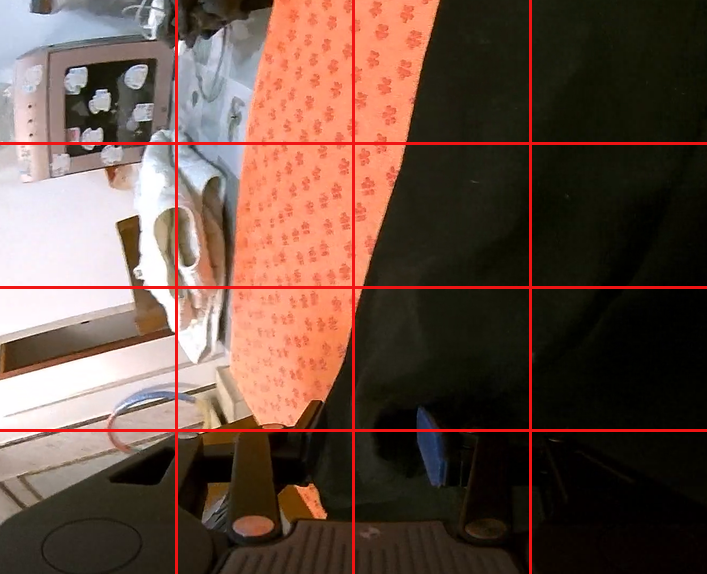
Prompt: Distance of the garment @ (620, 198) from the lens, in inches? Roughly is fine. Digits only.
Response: 4

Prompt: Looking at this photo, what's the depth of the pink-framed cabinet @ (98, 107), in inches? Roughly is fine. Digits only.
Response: 24

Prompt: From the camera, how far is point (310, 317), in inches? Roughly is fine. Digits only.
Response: 13

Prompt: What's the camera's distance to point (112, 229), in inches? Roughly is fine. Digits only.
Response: 39

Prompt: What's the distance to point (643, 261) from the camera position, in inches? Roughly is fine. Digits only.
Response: 4

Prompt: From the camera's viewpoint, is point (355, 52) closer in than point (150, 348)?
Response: yep

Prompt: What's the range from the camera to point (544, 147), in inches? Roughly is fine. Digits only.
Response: 5

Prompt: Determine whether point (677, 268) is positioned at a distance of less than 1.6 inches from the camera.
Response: nope

